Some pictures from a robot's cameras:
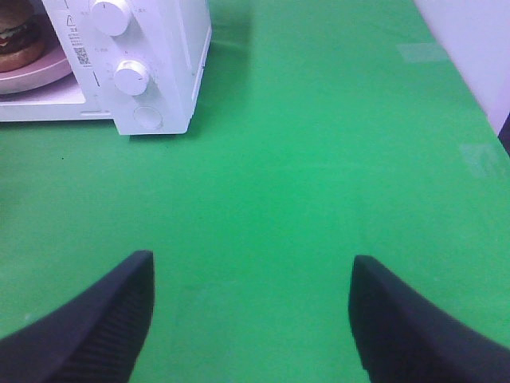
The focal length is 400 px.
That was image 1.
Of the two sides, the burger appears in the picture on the left.
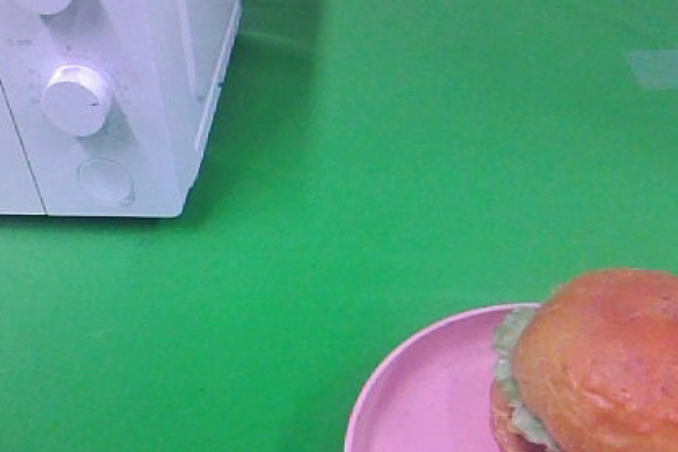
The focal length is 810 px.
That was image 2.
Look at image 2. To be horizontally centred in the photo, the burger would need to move left.
